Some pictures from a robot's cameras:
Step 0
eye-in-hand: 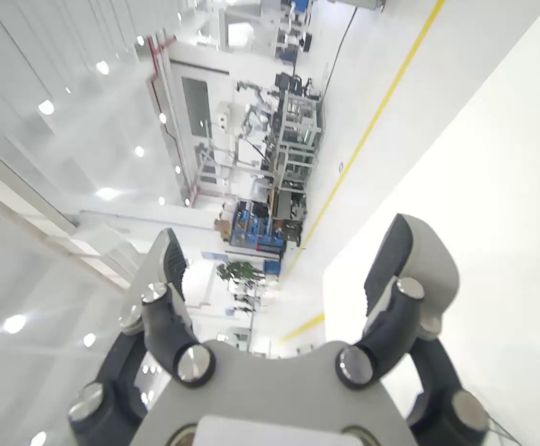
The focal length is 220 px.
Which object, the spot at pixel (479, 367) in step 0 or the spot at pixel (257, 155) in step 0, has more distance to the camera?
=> the spot at pixel (257, 155) in step 0
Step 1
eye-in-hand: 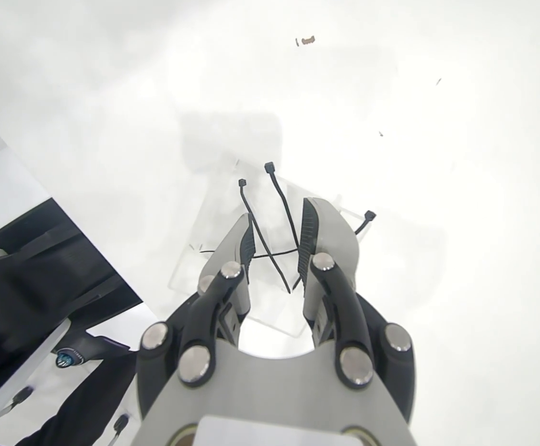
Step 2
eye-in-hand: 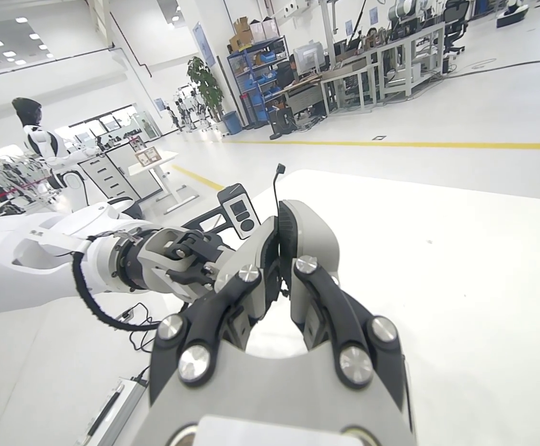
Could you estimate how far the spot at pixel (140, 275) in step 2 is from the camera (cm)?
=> 21 centimeters
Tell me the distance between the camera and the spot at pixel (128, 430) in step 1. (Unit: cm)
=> 120 centimeters
